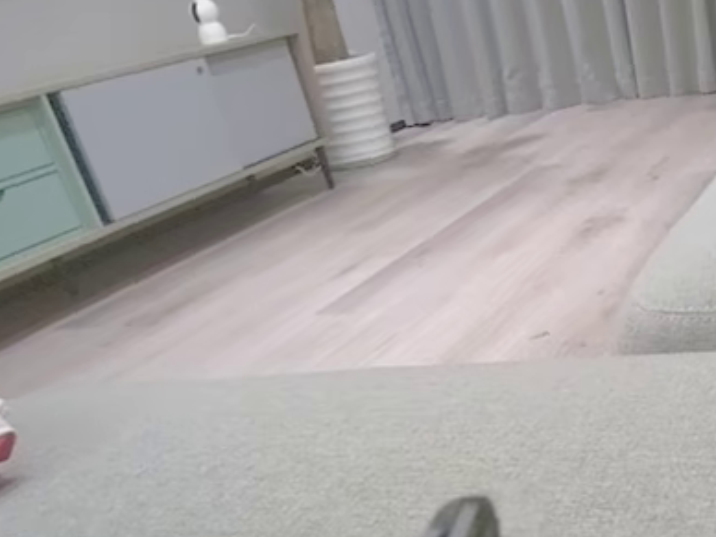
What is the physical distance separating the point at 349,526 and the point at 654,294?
371mm

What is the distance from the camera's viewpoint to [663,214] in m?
2.084

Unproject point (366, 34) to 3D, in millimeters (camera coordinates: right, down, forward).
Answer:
(63, -958, 4213)

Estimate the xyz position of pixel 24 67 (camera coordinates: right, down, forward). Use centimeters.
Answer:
(-84.7, -51.3, 298.1)

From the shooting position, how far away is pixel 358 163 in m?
3.697

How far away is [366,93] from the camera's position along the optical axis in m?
3.647

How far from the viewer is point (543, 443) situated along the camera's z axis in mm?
361

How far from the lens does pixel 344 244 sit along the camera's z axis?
8.416 ft

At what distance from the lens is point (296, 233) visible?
9.344ft

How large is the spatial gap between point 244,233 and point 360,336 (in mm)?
1267

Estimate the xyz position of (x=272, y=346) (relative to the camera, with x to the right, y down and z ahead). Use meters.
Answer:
(-0.159, 0.154, 1.908)

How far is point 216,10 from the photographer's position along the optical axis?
11.012ft

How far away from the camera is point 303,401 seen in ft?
1.668

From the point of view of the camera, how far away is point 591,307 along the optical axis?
1.634 meters
